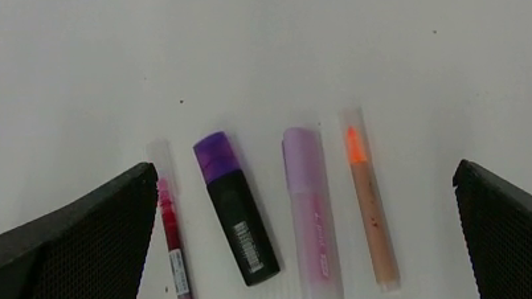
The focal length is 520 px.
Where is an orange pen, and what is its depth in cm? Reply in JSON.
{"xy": [385, 269], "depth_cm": 30.5}
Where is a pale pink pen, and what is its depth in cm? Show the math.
Pixel: (303, 150)
Edges: (293, 222), (331, 217)
Size in pixels = √((331 − 293)² + (222 − 217)²) = 38 px
Real size ≈ 2.4 cm
Distance from the camera = focal length × real size / size in pixels = 520 × 2.4 / 38 = 32.8 cm
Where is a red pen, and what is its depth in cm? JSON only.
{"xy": [159, 150], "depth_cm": 38.8}
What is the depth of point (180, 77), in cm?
40.7
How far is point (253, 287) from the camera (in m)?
0.33
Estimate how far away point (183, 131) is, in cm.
38.9
